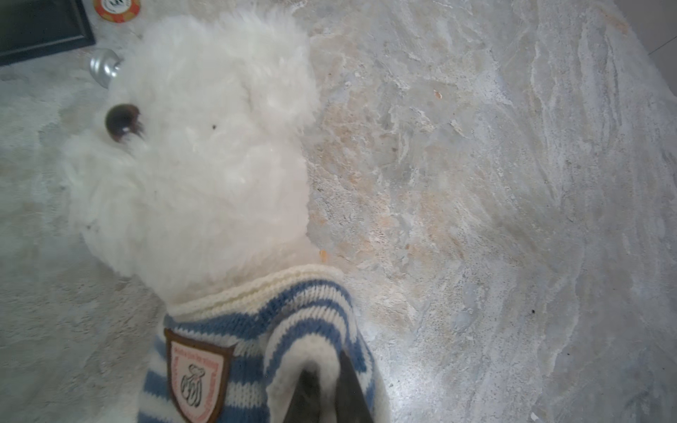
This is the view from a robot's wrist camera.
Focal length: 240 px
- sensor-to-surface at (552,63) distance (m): 0.299
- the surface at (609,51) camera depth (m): 0.317
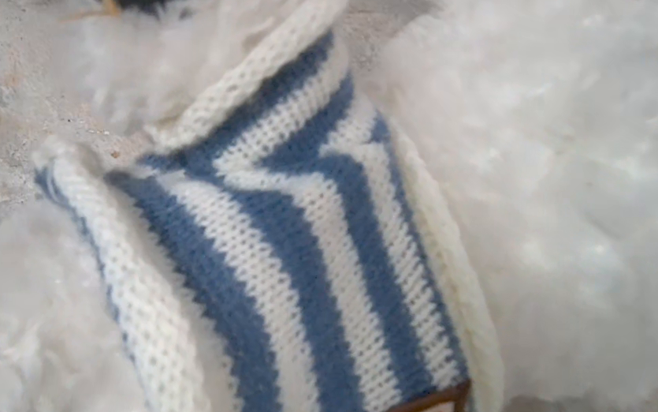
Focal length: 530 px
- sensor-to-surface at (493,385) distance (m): 0.129
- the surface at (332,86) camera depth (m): 0.112
